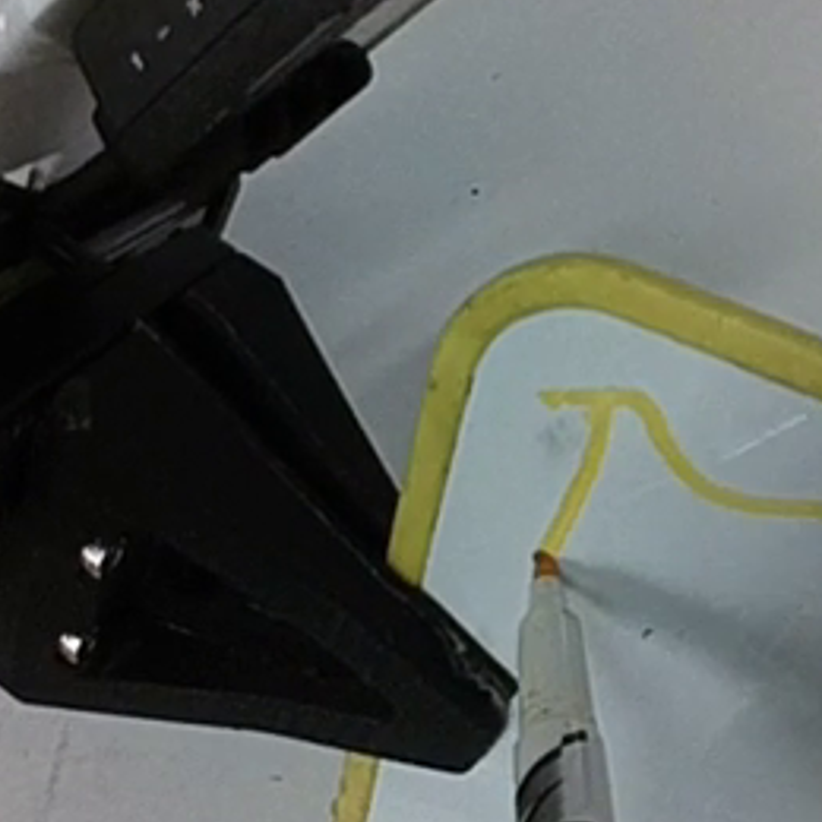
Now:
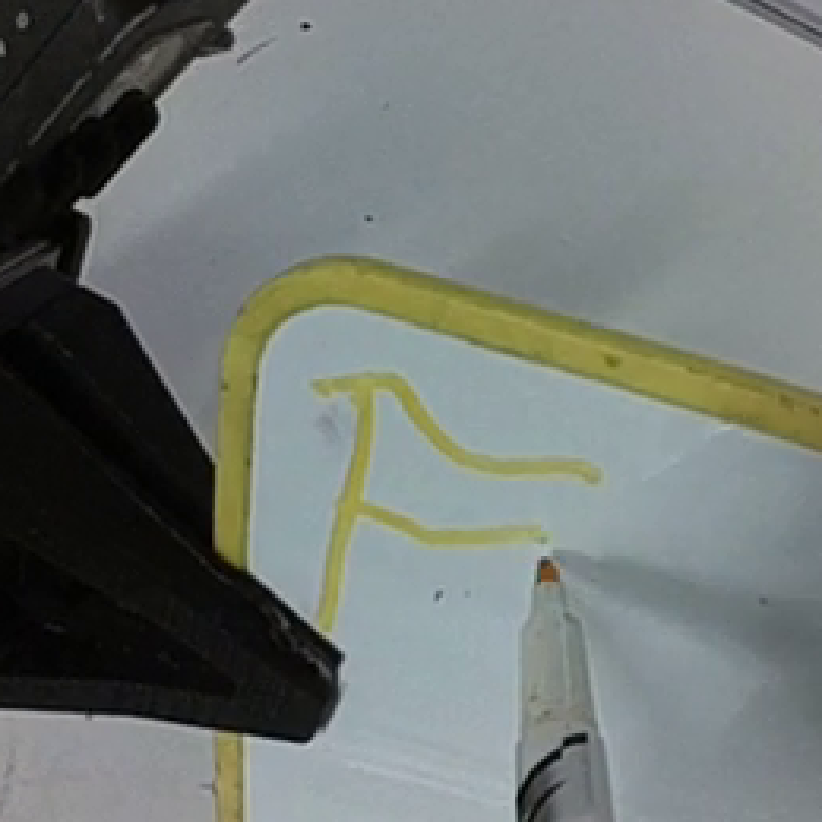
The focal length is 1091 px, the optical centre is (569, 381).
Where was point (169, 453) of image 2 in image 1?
[335, 448]
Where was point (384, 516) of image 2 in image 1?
[600, 544]
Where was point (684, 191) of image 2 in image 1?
[799, 194]
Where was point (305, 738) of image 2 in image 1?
[462, 768]
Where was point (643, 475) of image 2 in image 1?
out of view
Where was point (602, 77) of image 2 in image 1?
[718, 68]
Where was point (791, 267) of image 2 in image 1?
out of view
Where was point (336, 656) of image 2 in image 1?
[512, 685]
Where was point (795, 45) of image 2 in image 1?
out of view
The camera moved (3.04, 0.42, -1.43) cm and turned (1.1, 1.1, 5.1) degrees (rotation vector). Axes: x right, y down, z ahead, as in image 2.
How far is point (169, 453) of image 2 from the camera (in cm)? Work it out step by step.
Match in image 1: (335, 448)
Lens distortion: too large to triangulate
Depth ≈ 17.5 cm
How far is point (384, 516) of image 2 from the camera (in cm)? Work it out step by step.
Match in image 1: (600, 544)
Lens distortion: small
Corrected for the turn = (600, 544) rotated by (-1.1, -1.1, -5.1) degrees = (594, 563)
Parallax in x = 594 - 384 = 210 px
Pixels from centre = 594 - 569 = 25 px
Depth = (focal length · move right - pixels from centre · move ahead) / parallax = (1091 · 3.04 - 25 · (-1.43)) / 210 = (3316.64 - (-35.75)) / 210 = 3352.39 / 210 = 16.0 cm
